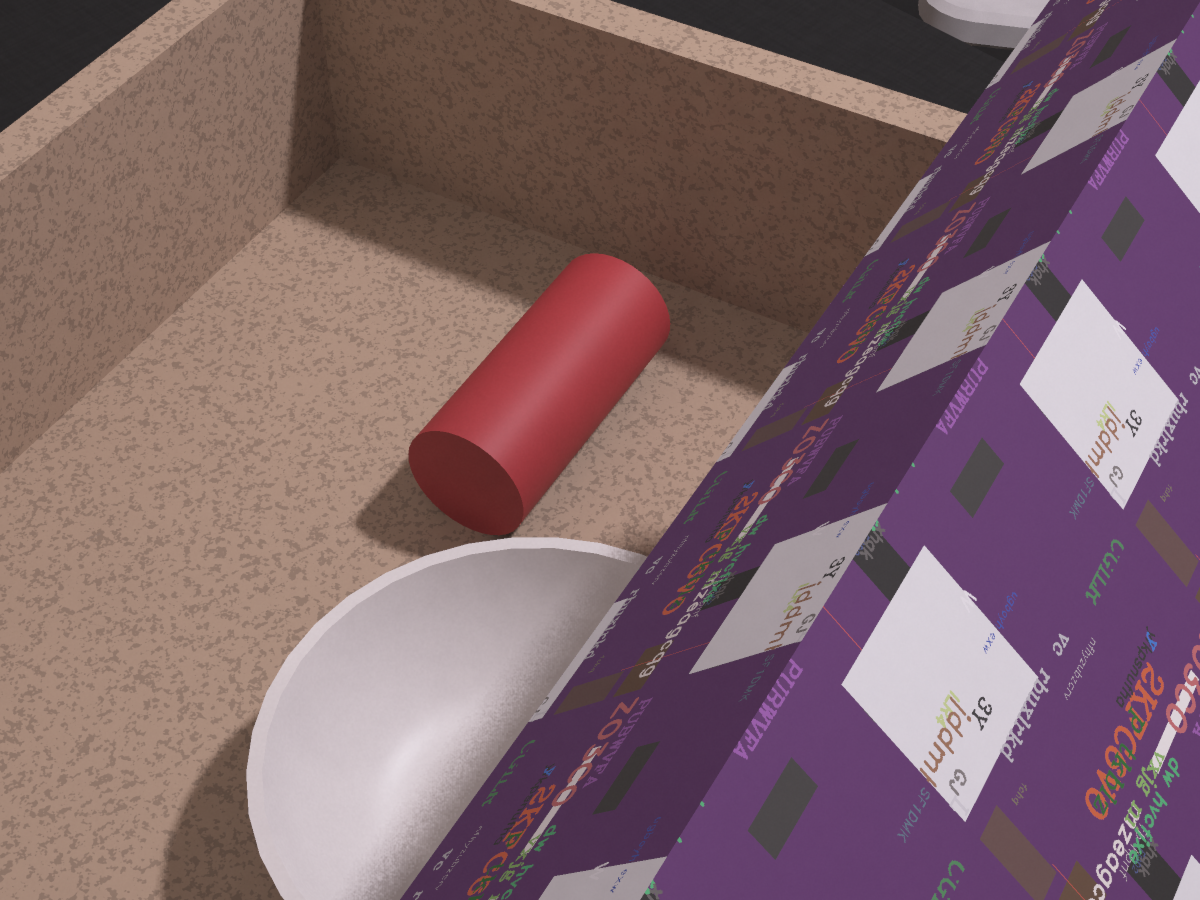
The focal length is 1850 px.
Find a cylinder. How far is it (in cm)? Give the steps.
Location: (540, 394)
Opposite edges: (441, 510), (645, 277)
Size in the image = sqrt((645 - 441)**2 + (510 - 277)**2) = 310 px
Physical size ~ 7.6 cm
Distance = focal length * physical size / size in the image = 1850 * 7.6 / 310 = 45.4 cm
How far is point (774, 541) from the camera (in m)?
0.221
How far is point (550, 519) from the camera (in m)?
0.435
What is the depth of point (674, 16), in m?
0.583
